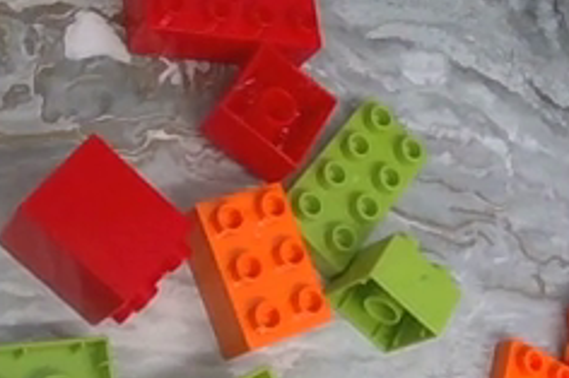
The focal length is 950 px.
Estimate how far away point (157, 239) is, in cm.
26.3
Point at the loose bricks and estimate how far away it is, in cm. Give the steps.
Location: (259, 268)
Edges: (230, 196), (278, 340)
Span in the image = sqrt((278 - 230)^2 + (340 - 196)^2) = 152 px
True span: about 4.6 cm
Distance from the camera = focal length * true span / span in the image = 950 * 4.6 / 152 = 28.8 cm
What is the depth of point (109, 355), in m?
0.27
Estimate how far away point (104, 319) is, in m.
0.27
